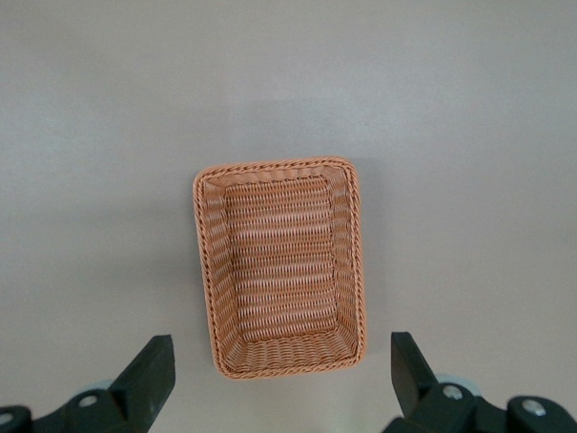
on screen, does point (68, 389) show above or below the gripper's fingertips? below
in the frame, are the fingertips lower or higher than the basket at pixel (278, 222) lower
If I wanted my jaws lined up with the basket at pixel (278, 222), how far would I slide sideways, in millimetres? left 31mm
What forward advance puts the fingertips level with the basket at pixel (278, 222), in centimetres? approx. 43.7cm
